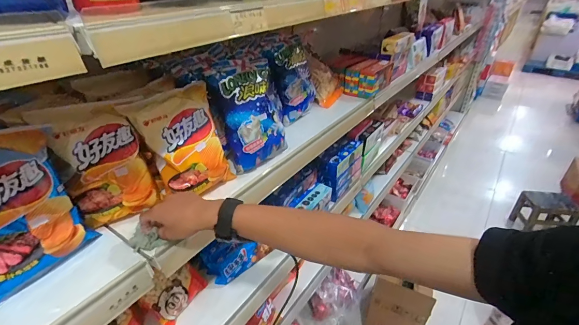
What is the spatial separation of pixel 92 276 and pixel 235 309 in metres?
0.417

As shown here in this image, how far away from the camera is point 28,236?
42.5 centimetres

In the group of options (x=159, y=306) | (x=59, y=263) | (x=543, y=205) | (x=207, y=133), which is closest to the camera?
(x=59, y=263)

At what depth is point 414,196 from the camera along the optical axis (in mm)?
2117

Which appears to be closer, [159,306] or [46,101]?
[46,101]

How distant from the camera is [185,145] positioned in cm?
56.9

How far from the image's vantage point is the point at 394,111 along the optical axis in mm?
1771

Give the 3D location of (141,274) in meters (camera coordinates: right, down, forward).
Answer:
(-0.229, 0.173, 0.483)

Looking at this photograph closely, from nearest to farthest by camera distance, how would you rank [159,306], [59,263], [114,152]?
[59,263] → [114,152] → [159,306]

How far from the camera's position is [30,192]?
0.439 metres

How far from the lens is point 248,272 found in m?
0.869

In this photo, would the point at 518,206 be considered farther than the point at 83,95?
Yes

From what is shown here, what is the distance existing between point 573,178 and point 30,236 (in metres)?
2.884

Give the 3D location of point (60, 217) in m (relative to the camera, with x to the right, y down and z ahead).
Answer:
(-0.337, 0.080, 0.460)

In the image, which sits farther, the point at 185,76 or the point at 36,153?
the point at 185,76

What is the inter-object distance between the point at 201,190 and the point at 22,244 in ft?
0.890

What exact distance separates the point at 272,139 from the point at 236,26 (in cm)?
27.7

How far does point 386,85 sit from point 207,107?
811 millimetres

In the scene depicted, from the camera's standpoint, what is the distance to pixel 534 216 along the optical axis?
6.517 feet

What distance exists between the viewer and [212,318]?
780mm

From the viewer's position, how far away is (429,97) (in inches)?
80.58

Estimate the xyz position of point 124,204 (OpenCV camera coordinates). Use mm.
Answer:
(-288, 74, 546)

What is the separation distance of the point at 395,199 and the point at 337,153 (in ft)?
3.238
